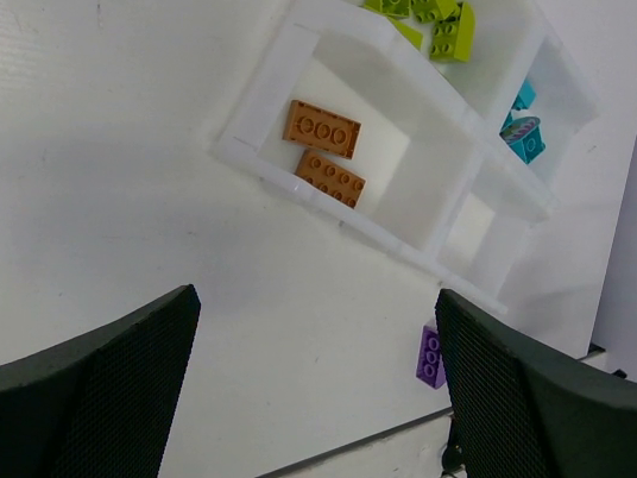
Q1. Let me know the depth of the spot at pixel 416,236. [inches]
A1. approx. 15.1 in

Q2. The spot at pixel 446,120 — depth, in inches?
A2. approx. 14.3 in

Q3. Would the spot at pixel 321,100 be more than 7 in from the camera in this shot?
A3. yes

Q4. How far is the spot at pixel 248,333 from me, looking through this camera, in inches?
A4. approx. 15.6 in

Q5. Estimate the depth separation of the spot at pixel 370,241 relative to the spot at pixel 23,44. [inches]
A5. approx. 6.9 in

